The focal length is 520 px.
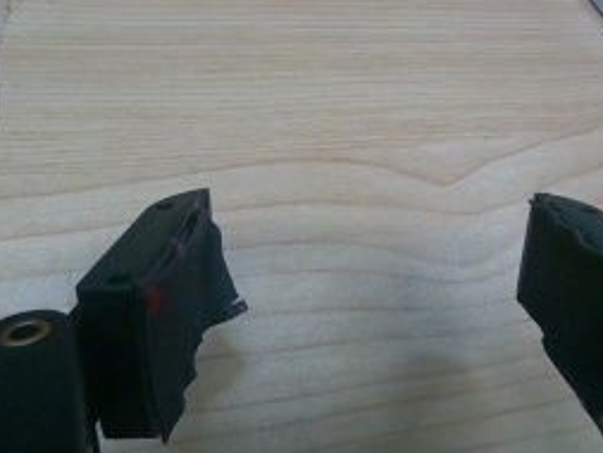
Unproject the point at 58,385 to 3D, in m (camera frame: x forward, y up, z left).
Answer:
(0.055, -0.017, 0.025)

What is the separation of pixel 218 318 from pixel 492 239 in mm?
75

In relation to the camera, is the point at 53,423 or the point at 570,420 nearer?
the point at 53,423

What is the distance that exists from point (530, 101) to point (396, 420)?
0.116 m

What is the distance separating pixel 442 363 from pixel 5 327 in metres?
0.089

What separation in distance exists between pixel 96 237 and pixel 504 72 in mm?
140

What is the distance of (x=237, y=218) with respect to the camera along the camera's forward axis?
13.4cm

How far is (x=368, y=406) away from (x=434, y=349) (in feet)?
0.070

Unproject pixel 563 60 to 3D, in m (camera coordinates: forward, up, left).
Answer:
(0.182, 0.060, -0.095)

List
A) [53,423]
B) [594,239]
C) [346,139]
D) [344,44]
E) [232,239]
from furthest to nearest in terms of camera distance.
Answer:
[344,44]
[346,139]
[232,239]
[594,239]
[53,423]

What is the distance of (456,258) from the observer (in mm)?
133

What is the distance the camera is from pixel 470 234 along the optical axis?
138 mm

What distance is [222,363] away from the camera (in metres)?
0.114

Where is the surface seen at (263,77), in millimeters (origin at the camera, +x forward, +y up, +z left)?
(162, 47, 12)

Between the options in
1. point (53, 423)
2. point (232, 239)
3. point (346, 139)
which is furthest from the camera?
point (346, 139)

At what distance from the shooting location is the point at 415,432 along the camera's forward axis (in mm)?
110

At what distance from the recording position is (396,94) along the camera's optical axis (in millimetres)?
164

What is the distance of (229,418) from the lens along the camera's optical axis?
10.8 centimetres

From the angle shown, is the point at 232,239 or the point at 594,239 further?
the point at 232,239

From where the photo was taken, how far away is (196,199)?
0.285ft

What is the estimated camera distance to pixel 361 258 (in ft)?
0.430

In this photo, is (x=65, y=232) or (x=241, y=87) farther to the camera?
(x=241, y=87)

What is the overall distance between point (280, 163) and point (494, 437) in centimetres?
8.6
